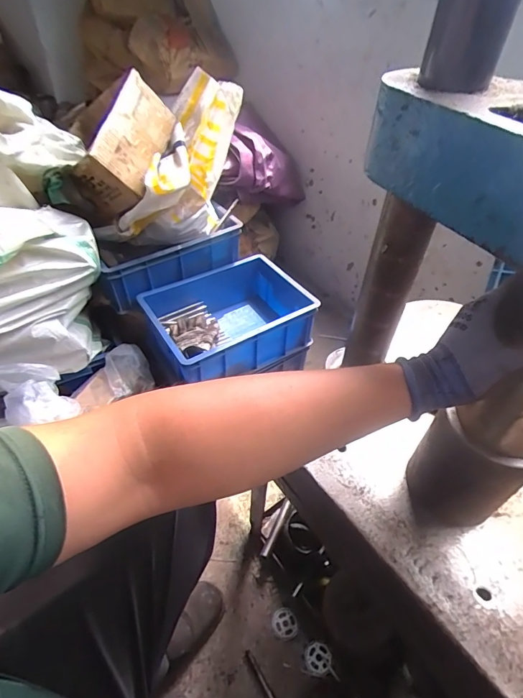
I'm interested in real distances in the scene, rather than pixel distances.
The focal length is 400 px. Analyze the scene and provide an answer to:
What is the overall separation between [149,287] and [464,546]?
0.895 m

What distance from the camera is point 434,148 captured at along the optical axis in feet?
1.127

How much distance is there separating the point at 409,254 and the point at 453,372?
0.185m

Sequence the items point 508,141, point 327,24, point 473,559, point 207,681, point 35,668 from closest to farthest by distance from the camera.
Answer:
point 508,141, point 35,668, point 473,559, point 207,681, point 327,24

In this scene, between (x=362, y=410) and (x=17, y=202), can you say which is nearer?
(x=362, y=410)

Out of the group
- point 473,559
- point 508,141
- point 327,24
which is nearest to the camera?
point 508,141

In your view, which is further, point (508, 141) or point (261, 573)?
point (261, 573)

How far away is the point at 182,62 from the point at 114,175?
723mm

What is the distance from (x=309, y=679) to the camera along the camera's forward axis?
2.368 feet

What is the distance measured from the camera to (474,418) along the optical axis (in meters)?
0.415

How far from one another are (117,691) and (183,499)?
0.893 ft

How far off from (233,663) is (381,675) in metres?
0.264

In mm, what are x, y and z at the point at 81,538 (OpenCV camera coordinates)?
(-126, 133, 282)

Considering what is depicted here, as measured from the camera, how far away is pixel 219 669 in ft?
2.397

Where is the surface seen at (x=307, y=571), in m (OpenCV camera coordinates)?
(0.096, 0.462, 0.831)

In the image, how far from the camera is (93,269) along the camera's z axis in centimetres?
92.7

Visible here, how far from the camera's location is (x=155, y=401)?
319mm

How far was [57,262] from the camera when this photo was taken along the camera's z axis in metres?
0.880

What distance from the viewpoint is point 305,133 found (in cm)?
127.1

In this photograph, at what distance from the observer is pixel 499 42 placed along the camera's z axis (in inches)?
13.28

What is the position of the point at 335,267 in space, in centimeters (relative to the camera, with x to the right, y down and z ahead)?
(26.5, -28.9, 142.0)

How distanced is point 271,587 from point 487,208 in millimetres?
802

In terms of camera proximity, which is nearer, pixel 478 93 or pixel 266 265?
pixel 478 93
